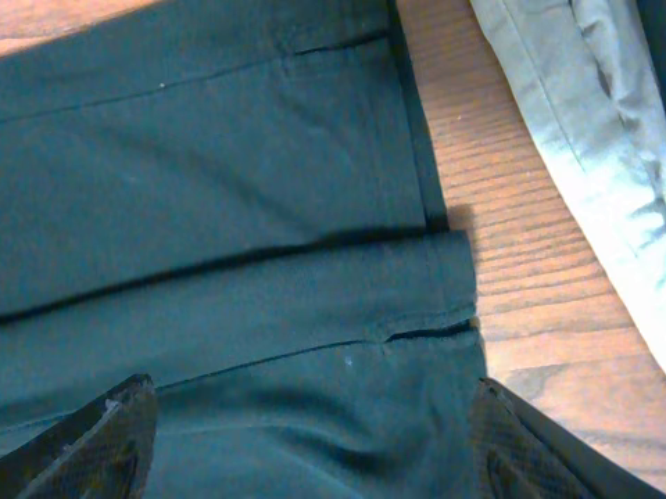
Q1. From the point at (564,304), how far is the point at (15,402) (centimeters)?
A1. Roughly 30.3 cm.

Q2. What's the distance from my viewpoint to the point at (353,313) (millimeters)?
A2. Roughly 221 mm from the viewpoint.

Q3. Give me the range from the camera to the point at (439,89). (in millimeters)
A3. Depth: 202 mm.

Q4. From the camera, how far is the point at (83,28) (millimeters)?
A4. The point at (83,28) sits about 212 mm away.

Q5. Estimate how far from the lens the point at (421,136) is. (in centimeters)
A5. The depth is 20.6 cm.

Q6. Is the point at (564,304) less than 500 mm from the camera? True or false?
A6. true

